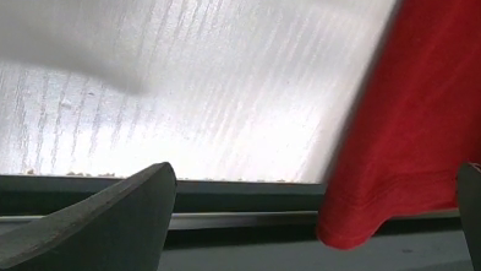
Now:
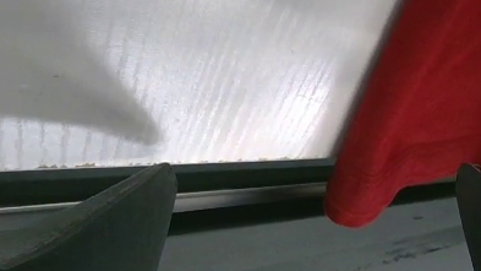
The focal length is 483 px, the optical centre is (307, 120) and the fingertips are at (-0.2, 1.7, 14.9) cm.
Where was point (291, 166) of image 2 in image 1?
[286, 192]
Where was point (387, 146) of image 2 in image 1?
[372, 171]
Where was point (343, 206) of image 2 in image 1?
[332, 228]
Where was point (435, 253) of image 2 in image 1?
out of view
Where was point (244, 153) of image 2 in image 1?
[244, 174]
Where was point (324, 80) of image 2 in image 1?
[316, 109]
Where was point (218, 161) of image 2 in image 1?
[220, 179]
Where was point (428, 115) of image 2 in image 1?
[411, 147]
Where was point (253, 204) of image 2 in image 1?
[251, 226]
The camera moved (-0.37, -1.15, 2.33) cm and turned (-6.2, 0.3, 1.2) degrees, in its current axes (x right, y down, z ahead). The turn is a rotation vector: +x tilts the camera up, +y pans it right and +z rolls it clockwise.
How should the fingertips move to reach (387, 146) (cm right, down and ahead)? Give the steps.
Same point in image 1: (372, 171)
Lens distortion: small
Without the rotation = (372, 171) rotated by (6.2, -0.3, -1.2) degrees = (370, 117)
Parallax in y = 117 − 146 = -29 px
Pixels from centre = 117 − 120 = -3 px
Depth = (focal length × move down − pixels from centre × move ahead) ÷ parallax = (483 × (-1.15) − (-3) × 2.33) ÷ (-29) = (-555.45 − (-6.99)) ÷ (-29) = -548.46 ÷ (-29) = 18.9 cm
Right of the camera = (x − centre x) × depth ÷ focal length = (387 − 307) × 18.9 ÷ 483 = 3.1 cm
Down from the camera = (y − centre y) × depth ÷ focal length = (146 − 120) × 18.9 ÷ 483 = 1.0 cm
From the fingertips = (right, down, depth) − fingertips = (3.1, 1.0, 18.9) − (-0.2, 1.7, 14.9) = (3.3, -0.7, 4.0) cm
Between the fingers? no
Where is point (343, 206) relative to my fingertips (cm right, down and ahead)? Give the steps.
Same point in image 1: (332, 228)
Lens distortion: small
Without the rotation = (332, 228) rotated by (6.2, -0.3, -1.2) degrees = (331, 174)
Parallax in y = 174 − 206 = -32 px
Pixels from centre = 174 − 120 = 54 px
Depth = (focal length × move down − pixels from centre × move ahead) ÷ parallax = (483 × (-1.15) − 54 × 2.33) ÷ (-32) = (-555.45 − 125.82) ÷ (-32) = -681.27 ÷ (-32) = 21.3 cm
Right of the camera = (x − centre x) × depth ÷ focal length = (343 − 307) × 21.3 ÷ 483 = 1.6 cm
Down from the camera = (y − centre y) × depth ÷ focal length = (206 − 120) × 21.3 ÷ 483 = 3.8 cm
From the fingertips = (right, down, depth) − fingertips = (1.6, 3.8, 21.3) − (-0.2, 1.7, 14.9) = (1.8, 2.1, 6.4) cm
Between the fingers? no
